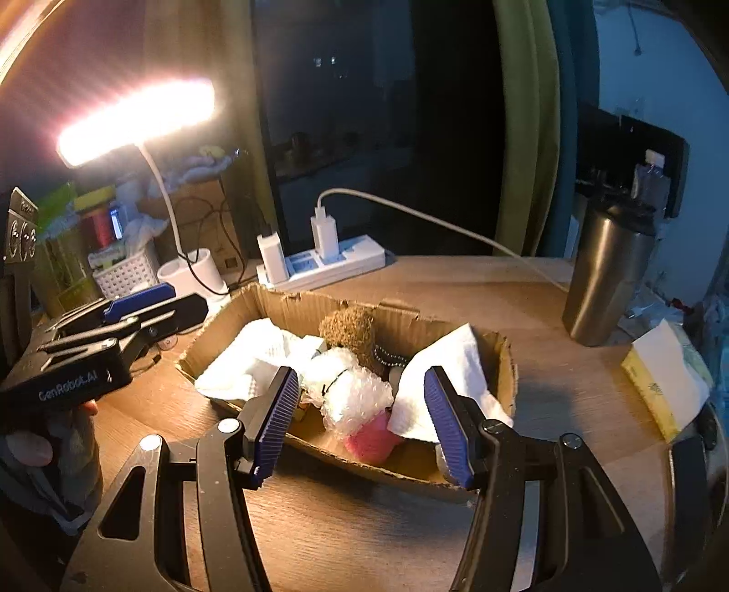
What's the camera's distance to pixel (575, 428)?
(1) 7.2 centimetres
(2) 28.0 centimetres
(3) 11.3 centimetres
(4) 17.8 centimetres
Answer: 4
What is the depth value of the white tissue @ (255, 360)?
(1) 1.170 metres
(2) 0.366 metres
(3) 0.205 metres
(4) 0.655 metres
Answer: 3
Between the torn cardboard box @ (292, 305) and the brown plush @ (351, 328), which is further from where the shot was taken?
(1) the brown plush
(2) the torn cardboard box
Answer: 2
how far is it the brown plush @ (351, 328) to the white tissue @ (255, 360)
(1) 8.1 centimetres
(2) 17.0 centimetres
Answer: 1
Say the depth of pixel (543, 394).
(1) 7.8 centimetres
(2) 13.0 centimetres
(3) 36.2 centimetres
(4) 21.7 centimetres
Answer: 4
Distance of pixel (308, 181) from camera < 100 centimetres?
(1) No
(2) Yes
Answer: 2
